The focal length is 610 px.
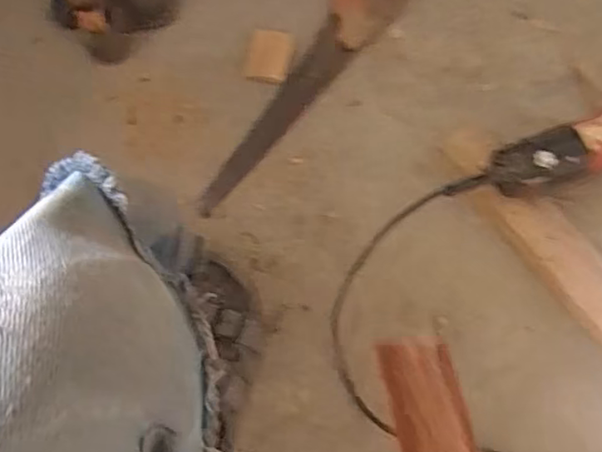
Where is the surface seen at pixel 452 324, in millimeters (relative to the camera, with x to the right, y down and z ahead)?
(176, 113, 698)

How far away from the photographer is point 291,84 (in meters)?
0.794

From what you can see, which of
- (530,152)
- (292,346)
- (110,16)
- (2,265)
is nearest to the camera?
(2,265)

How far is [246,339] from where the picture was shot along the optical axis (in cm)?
68.0

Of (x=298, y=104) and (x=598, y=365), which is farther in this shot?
(x=298, y=104)

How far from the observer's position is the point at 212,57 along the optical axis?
0.815 meters

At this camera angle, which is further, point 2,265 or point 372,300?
point 372,300

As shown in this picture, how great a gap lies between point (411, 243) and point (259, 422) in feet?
0.869

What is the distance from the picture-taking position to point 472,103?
0.773m

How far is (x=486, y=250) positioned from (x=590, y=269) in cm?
11.5

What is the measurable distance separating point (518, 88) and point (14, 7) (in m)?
0.695

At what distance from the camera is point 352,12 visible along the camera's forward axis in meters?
0.807

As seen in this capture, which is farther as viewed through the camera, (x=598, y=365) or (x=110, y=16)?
(x=110, y=16)

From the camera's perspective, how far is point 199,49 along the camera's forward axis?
0.825m

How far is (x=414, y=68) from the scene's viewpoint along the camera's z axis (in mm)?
788

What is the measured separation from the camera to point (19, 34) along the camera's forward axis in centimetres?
85.8

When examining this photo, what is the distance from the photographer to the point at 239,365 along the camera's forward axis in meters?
0.668

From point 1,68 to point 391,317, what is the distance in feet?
2.126

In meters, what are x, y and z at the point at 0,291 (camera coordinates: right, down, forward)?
(-0.095, 0.020, 0.199)

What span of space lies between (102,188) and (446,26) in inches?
25.79

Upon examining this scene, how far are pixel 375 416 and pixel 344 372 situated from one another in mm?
58

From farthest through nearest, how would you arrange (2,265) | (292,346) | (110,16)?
(110,16), (292,346), (2,265)

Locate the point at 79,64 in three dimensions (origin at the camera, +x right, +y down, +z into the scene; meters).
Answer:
(-0.309, -0.227, 0.856)
